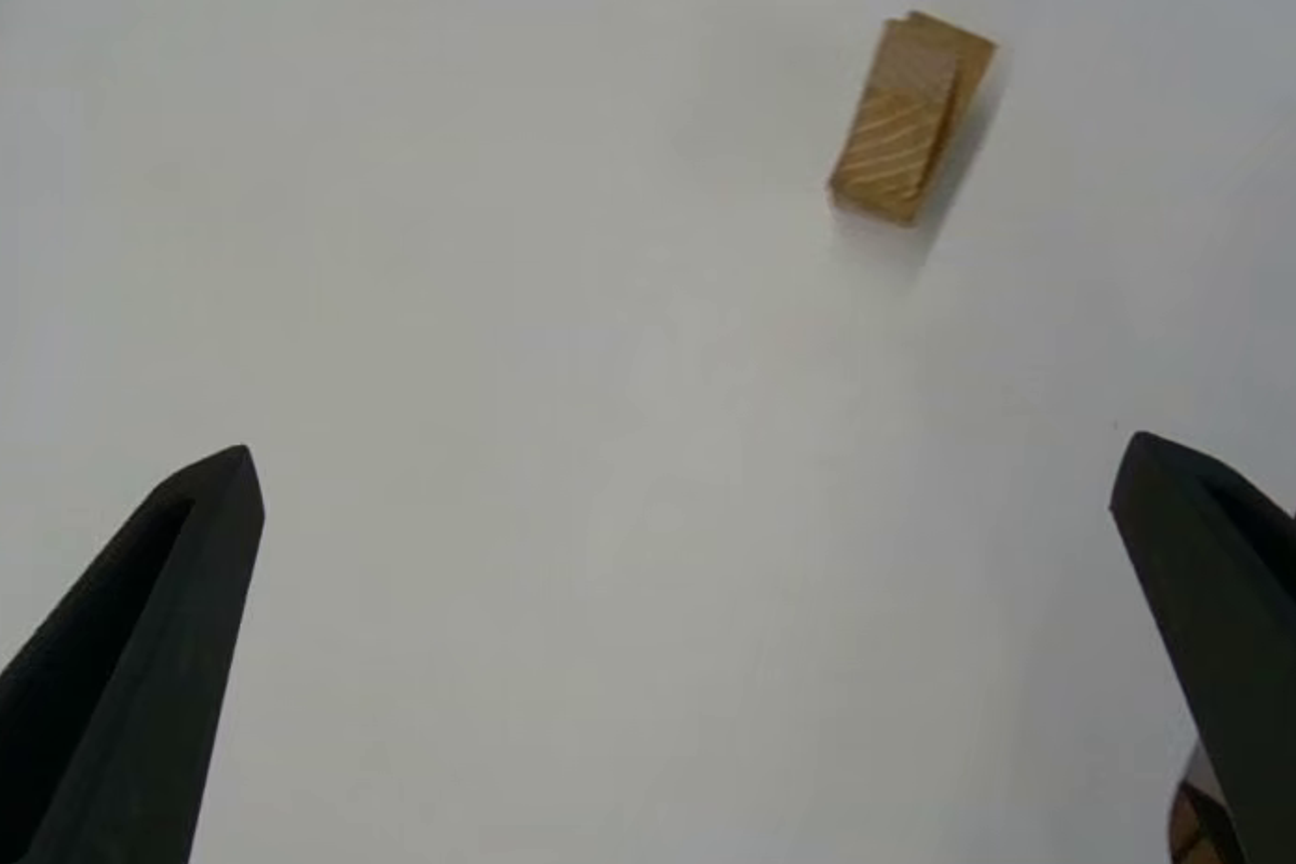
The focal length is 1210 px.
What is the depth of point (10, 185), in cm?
49.6
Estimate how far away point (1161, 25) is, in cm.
39.9
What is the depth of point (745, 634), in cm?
44.6
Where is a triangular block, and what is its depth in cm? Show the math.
Position in the image: (907, 120)
Edges: (866, 214), (946, 24)
Apparent size = sqrt((946 - 866)^2 + (214 - 24)^2) = 206 px
Actual size: about 6.2 cm
Depth = focal length * actual size / apparent size = 1210 * 6.2 / 206 = 36.4 cm
